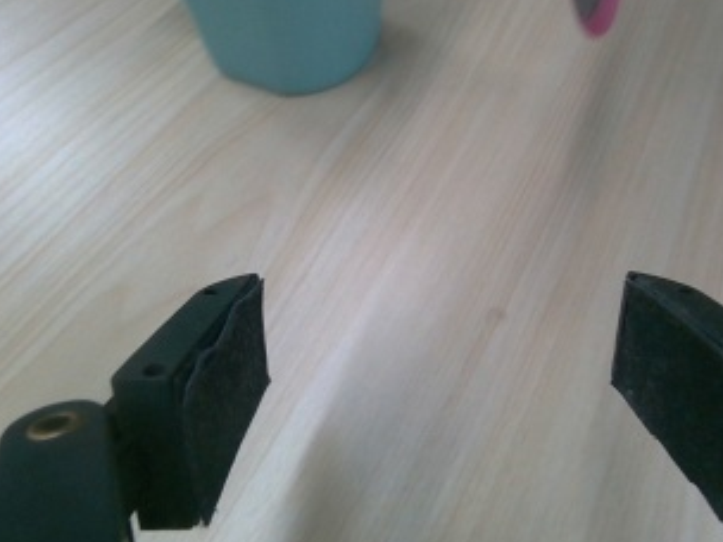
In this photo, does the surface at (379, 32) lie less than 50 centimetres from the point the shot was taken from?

Yep

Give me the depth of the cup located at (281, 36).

17.9 centimetres

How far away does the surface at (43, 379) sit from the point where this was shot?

15.1 centimetres

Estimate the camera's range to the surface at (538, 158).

18.4 centimetres

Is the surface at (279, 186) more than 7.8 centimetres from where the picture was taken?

Yep

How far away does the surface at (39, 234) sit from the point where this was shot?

17.6 centimetres

